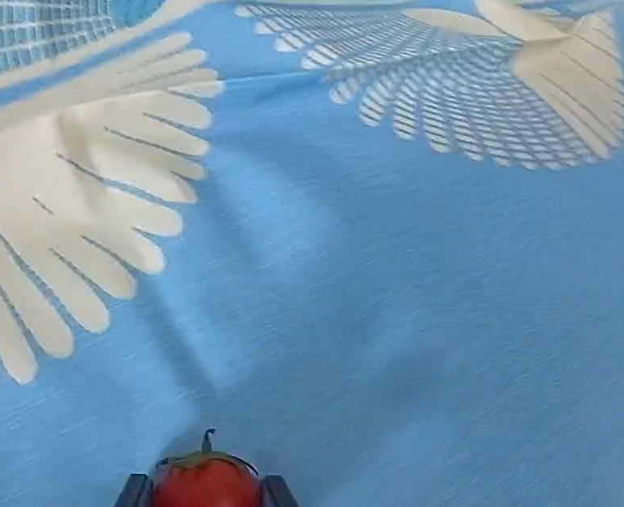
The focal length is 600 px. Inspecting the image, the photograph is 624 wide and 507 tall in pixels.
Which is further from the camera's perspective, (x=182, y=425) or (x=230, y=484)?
(x=182, y=425)

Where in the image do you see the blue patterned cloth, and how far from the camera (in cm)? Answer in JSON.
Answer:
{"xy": [387, 289], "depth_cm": 20.3}

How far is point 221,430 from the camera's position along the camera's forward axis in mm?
165

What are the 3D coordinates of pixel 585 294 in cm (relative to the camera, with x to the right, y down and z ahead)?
(11.1, 1.3, 22.4)

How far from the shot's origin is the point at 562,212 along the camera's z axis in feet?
0.822

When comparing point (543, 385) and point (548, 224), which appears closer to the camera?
point (543, 385)

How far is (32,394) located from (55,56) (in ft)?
0.524

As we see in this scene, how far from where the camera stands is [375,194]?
0.754ft

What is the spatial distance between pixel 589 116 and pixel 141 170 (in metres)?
0.239

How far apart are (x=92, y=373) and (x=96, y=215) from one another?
59 millimetres

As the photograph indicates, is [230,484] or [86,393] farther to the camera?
[86,393]

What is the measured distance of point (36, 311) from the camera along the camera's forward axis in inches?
6.89

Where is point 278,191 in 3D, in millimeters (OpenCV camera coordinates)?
(-12, -23, 220)

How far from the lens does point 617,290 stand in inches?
9.08

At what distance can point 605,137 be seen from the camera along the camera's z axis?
0.295 m

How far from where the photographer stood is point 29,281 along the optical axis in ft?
0.590

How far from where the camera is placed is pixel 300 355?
0.184 meters

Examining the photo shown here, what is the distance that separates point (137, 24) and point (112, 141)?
3.10 inches
